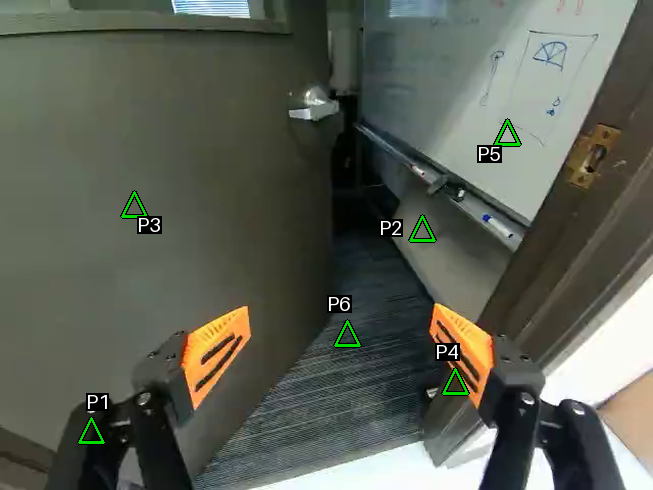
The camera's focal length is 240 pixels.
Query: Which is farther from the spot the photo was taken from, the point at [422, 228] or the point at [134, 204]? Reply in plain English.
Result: The point at [422, 228], it's more distant.
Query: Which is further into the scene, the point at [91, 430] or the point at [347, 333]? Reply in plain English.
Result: Looks like the point at [347, 333].
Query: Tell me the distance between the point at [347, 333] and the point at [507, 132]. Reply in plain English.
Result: 1029 mm or so.
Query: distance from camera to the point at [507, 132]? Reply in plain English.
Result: I'd say 721 mm.
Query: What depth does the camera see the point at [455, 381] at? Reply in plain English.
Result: I'd say 622 mm.
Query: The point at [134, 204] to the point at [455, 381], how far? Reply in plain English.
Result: Somewhere around 802 mm.
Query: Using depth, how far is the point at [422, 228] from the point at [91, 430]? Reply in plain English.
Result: Around 1554 mm, point to point.
